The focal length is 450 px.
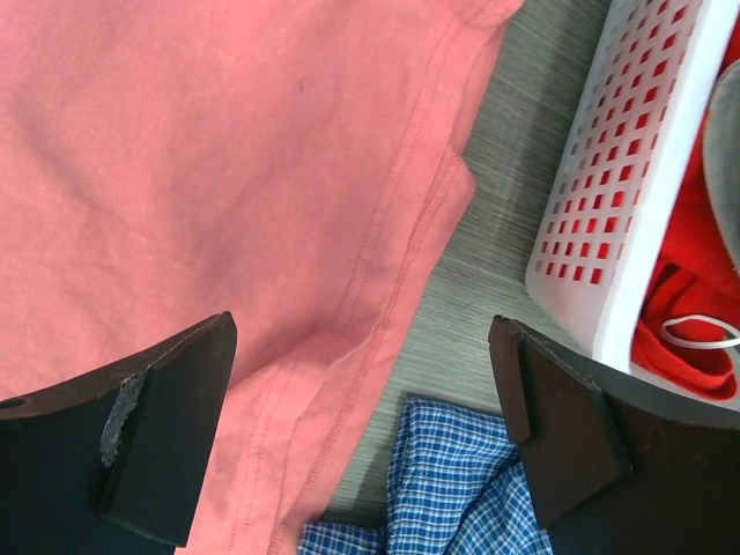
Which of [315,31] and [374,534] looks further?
[374,534]

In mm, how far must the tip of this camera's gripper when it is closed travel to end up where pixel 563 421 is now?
69

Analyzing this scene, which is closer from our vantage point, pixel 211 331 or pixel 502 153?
pixel 211 331

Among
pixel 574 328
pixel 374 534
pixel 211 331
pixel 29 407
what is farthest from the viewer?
pixel 374 534

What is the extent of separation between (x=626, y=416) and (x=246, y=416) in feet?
0.600

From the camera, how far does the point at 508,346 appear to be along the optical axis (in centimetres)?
14.1

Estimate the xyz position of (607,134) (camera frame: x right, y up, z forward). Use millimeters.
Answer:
(105, 63, 200)

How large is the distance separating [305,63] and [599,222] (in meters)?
0.147

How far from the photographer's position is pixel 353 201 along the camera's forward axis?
22.1cm

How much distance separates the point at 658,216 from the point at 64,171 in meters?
0.225

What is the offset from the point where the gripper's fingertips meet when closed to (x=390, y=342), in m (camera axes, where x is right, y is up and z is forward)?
(0.013, -0.017, 0.091)

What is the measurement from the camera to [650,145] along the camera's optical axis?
16.4cm

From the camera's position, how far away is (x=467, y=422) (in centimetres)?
25.0

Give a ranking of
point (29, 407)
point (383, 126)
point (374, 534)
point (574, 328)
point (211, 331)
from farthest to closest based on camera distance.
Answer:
point (374, 534) → point (383, 126) → point (574, 328) → point (211, 331) → point (29, 407)

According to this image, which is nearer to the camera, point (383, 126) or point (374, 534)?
point (383, 126)

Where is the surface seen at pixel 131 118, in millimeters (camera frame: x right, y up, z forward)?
(-101, 67, 189)

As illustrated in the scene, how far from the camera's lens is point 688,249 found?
7.77 inches

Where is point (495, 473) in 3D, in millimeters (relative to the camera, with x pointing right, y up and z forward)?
(73, -116, 266)

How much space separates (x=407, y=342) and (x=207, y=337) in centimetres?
13.6

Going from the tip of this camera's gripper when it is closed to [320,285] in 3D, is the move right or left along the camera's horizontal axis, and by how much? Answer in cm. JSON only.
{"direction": "left", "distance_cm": 2.2}

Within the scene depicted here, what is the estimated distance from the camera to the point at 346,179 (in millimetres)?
219

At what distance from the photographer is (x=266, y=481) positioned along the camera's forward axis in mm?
231

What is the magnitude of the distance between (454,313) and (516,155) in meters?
0.093

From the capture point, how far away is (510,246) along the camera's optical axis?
25.4cm

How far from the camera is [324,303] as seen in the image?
22.5cm

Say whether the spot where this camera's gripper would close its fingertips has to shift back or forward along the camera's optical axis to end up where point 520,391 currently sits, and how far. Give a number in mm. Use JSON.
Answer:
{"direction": "back", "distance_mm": 22}

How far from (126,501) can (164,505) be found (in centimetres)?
1.7
